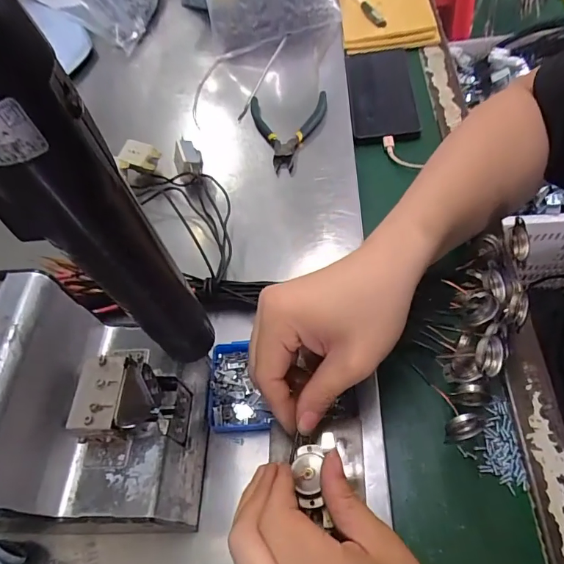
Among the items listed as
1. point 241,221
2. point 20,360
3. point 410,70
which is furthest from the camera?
point 410,70

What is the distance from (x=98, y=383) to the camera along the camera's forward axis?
24.0 centimetres

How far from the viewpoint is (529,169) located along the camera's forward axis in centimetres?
33.8

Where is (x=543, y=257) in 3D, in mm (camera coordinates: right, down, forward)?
(658, -57, 1037)

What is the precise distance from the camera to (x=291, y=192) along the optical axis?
0.456 m

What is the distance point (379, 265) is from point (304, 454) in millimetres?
125

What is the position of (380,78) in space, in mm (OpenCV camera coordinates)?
(133, -266, 592)

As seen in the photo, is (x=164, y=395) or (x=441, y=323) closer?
(x=164, y=395)

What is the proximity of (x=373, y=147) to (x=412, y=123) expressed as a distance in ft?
0.167

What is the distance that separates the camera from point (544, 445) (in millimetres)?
295

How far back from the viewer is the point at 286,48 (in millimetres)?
623

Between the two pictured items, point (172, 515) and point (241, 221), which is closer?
point (172, 515)

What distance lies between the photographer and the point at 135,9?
68.1cm

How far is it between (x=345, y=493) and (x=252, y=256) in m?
0.273

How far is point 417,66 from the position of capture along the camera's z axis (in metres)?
0.587

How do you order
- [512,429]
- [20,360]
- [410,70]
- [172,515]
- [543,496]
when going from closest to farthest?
[20,360] → [172,515] → [543,496] → [512,429] → [410,70]

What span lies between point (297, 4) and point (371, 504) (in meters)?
0.612

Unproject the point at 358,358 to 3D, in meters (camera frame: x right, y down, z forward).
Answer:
(0.045, 0.046, 0.244)

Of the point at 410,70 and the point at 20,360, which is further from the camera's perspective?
the point at 410,70

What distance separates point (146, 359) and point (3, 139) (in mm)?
173

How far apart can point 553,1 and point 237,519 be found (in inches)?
95.45

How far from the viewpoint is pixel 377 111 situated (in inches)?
20.29

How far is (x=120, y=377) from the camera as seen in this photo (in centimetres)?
24.6
